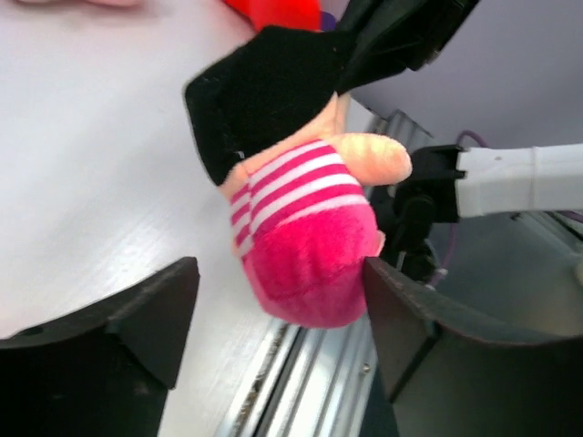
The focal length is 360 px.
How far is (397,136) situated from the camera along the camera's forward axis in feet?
2.073

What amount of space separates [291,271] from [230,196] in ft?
0.196

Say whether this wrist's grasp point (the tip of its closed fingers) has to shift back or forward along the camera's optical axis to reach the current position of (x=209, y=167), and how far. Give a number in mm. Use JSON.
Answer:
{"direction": "forward", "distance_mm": 40}

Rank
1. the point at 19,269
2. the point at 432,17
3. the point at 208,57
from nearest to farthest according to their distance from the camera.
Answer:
1. the point at 432,17
2. the point at 19,269
3. the point at 208,57

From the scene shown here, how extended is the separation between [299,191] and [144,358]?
8.9cm

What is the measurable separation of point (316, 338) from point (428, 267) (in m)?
0.215

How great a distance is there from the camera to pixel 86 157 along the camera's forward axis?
0.356 m

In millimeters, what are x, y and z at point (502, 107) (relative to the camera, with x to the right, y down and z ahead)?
(352, -196, 597)

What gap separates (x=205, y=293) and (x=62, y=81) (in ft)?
0.919

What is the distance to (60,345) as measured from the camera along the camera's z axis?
0.063 m

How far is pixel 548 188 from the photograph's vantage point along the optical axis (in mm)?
327

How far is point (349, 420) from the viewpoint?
1.161 feet

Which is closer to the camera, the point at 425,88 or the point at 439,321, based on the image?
the point at 439,321

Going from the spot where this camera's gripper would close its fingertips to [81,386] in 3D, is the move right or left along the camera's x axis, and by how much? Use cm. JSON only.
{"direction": "left", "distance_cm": 3.6}

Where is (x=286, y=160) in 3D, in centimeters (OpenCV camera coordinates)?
(-0.4, -3.0, 16.8)

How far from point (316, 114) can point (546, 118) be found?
1.912 feet

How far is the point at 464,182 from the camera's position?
1.157 ft

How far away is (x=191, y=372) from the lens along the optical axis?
310 mm

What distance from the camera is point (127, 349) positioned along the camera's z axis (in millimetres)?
87

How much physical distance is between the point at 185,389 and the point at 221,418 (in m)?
0.041

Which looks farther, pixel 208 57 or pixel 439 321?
pixel 208 57

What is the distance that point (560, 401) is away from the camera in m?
0.045

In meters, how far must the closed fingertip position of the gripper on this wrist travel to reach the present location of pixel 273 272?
0.009

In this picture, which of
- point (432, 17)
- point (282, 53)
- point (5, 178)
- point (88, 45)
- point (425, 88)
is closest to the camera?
point (282, 53)

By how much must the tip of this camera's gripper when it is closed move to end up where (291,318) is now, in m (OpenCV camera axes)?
(0.004, 0.029, 0.019)

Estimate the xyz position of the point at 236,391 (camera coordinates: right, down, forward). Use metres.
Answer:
(-0.052, 0.152, 0.320)

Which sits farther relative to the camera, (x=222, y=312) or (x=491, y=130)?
(x=491, y=130)
